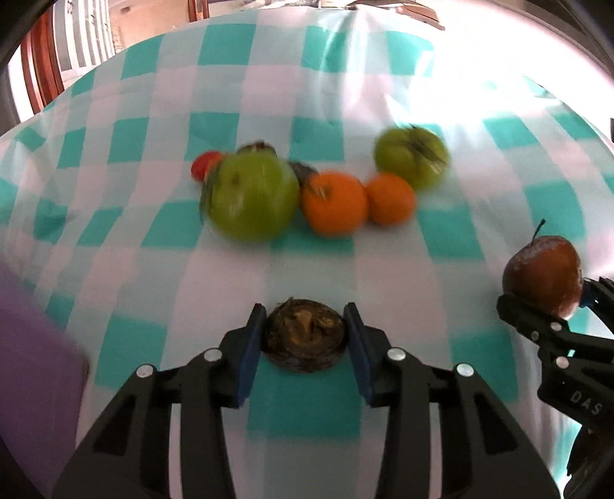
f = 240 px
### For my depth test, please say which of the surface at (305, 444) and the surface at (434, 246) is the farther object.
the surface at (434, 246)

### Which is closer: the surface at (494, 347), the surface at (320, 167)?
the surface at (494, 347)

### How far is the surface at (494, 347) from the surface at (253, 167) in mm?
187 mm

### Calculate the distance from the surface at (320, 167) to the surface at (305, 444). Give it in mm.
215 mm

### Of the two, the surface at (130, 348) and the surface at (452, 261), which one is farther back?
the surface at (452, 261)

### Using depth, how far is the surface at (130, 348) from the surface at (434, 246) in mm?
223 mm

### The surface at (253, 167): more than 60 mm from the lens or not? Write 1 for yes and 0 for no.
1

